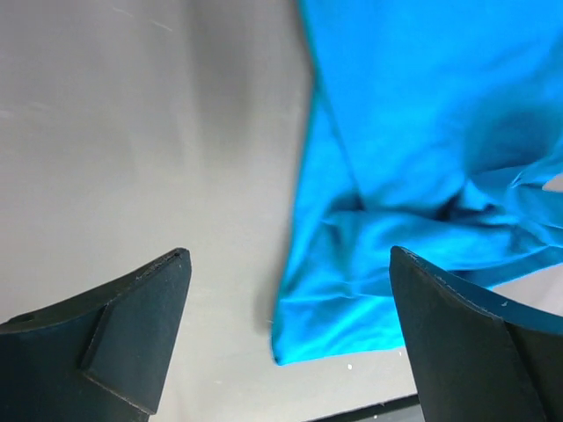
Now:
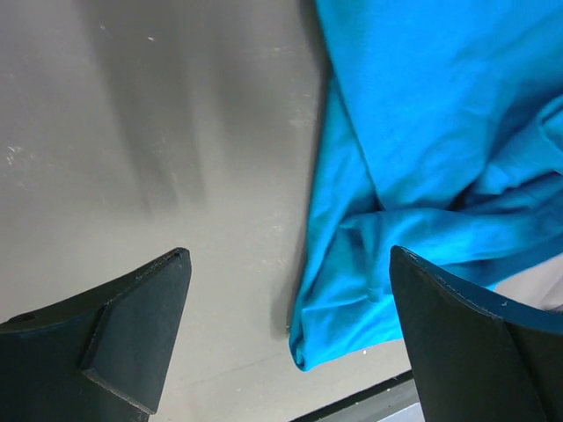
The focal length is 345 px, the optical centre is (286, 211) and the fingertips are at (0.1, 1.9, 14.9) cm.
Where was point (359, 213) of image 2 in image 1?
[341, 210]
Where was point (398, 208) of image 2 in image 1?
[379, 210]
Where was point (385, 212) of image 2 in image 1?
[366, 212]
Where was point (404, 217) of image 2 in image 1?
[384, 219]
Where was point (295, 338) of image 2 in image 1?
[275, 333]
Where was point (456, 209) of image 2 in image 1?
[438, 219]
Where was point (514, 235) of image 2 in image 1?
[492, 249]
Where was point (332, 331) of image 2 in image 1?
[310, 326]
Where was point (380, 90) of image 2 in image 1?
[363, 94]
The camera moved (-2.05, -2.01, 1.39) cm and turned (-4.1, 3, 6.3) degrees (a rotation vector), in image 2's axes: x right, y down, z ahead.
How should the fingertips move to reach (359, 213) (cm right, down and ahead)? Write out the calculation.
Same point in image 1: (341, 210)
Lens distortion: small
Corrected for the turn = (341, 210) rotated by (4.1, -3, -6.3) degrees = (321, 180)
Disparity in x = 321 - 359 = -38 px
Pixels from centre = 321 - 286 = 35 px
Depth = (focal length * move right - pixels from centre * move ahead) / disparity = (345 * (-2.05) - 35 * 1.39) / (-38) = (-707.25 - 48.65) / (-38) = -755.9 / (-38) = 19.9 cm
Right of the camera = (x - centre x) * depth / focal length = (359 - 286) * 19.9 / 345 = 4.2 cm
Down from the camera = (y - centre y) * depth / focal length = (213 - 211) * 19.9 / 345 = 0.1 cm
From the fingertips = (right, down, depth) - fingertips = (4.2, 0.1, 19.9) - (0.1, 1.9, 14.9) = (4.1, -1.8, 5.0) cm
Between the fingers? no
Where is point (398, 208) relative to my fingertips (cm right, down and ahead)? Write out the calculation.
Same point in image 1: (379, 210)
Lens distortion: small
Corrected for the turn = (379, 210) rotated by (4.1, -3, -6.3) degrees = (358, 176)
Disparity in x = 358 - 398 = -40 px
Pixels from centre = 358 - 286 = 72 px
Depth = (focal length * move right - pixels from centre * move ahead) / disparity = (345 * (-2.05) - 72 * 1.39) / (-40) = (-707.25 - 100.08) / (-40) = -807.33 / (-40) = 20.2 cm
Right of the camera = (x - centre x) * depth / focal length = (398 - 286) * 20.2 / 345 = 6.6 cm
Down from the camera = (y - centre y) * depth / focal length = (208 - 211) * 20.2 / 345 = -0.2 cm
From the fingertips = (right, down, depth) - fingertips = (6.6, -0.2, 20.2) - (0.1, 1.9, 14.9) = (6.5, -2.1, 5.3) cm
Between the fingers? no
